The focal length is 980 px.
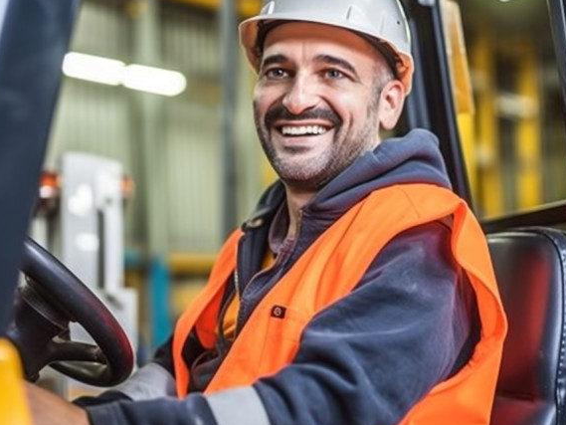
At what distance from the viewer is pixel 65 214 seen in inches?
171

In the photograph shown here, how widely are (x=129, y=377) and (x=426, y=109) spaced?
3.31ft

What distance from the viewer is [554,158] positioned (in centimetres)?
1432

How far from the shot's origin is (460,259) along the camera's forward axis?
1.57 m

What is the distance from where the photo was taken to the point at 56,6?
3.60 ft

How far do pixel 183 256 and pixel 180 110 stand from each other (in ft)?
7.17

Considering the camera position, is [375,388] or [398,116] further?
[398,116]

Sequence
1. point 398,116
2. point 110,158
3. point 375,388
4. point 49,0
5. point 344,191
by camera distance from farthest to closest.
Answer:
point 110,158, point 398,116, point 344,191, point 375,388, point 49,0

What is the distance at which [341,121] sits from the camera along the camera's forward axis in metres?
1.96

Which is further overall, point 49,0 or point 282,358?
point 282,358

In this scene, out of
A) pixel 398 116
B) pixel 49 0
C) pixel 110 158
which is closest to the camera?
pixel 49 0

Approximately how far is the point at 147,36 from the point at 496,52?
5380 mm

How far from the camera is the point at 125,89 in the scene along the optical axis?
14.1 meters

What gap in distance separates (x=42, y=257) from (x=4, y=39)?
2.16 feet

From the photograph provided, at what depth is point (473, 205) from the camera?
7.96 feet

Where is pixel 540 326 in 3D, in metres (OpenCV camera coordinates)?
(0.48, 0.21, 1.81)

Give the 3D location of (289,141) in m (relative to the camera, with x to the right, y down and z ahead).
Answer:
(0.01, -0.14, 1.98)

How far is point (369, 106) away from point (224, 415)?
0.89 metres

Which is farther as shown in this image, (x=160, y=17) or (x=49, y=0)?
(x=160, y=17)

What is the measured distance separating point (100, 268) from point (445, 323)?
122 inches

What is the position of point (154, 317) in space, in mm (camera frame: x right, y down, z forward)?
(-1657, 1349, 12643)

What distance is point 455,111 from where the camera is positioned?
8.20 feet

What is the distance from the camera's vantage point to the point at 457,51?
2.51 m
